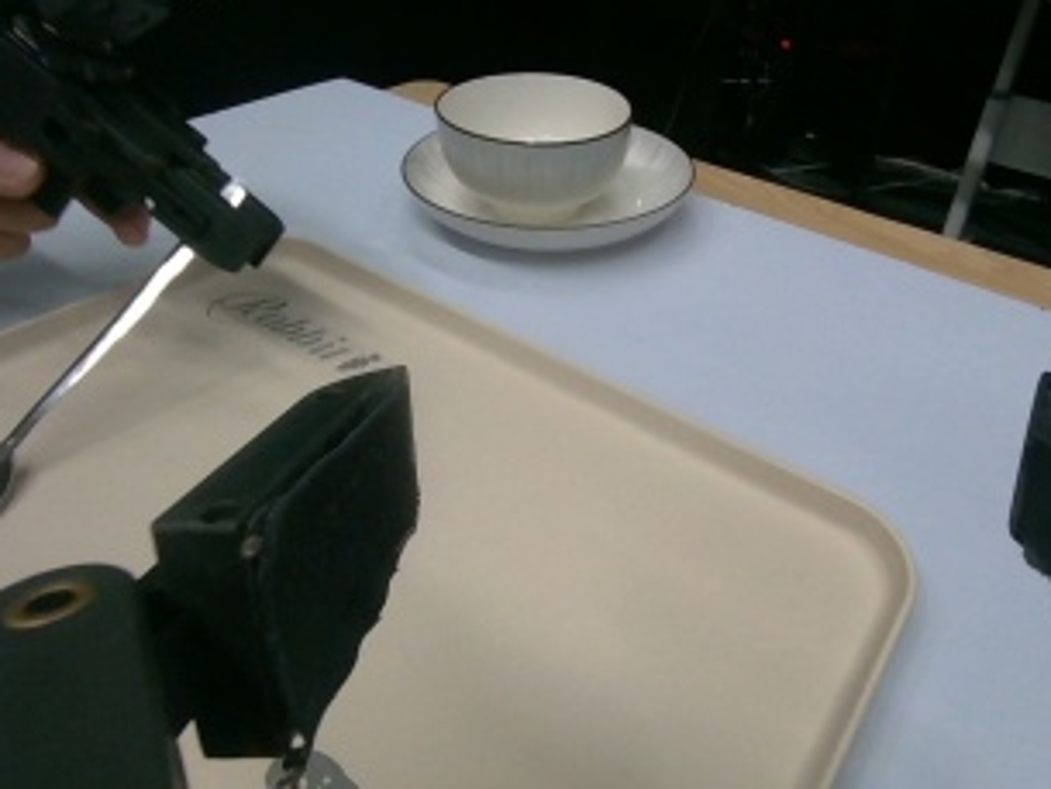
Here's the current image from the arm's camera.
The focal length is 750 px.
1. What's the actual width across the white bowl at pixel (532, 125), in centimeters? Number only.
10.0
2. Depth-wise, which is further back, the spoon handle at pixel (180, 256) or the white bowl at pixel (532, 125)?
white bowl
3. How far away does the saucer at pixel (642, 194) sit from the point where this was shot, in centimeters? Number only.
46.5
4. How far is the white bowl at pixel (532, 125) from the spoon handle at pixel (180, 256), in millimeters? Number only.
236
